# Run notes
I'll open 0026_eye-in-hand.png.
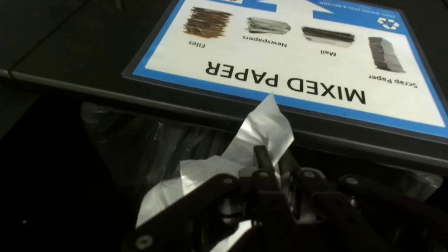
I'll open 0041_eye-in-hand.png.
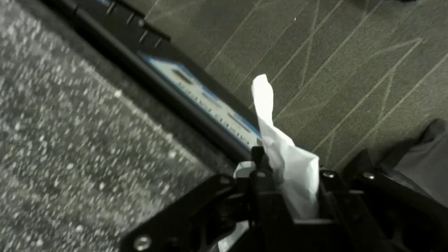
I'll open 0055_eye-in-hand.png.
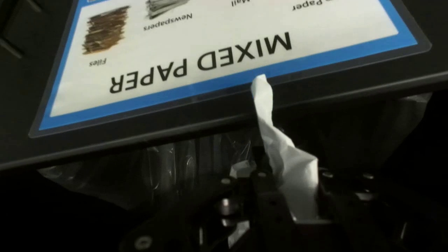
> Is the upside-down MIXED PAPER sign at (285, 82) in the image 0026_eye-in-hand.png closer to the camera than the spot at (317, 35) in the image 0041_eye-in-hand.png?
Yes
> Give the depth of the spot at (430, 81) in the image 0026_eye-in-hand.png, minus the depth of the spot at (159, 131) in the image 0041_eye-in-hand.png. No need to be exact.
8 centimeters
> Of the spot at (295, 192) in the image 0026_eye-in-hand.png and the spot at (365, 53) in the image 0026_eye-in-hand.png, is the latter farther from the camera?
Yes
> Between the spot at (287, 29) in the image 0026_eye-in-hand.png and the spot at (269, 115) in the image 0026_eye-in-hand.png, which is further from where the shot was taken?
The spot at (287, 29) in the image 0026_eye-in-hand.png
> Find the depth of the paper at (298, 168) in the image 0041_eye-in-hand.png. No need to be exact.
Approx. 13 centimeters
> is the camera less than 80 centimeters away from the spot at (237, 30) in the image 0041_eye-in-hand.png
No
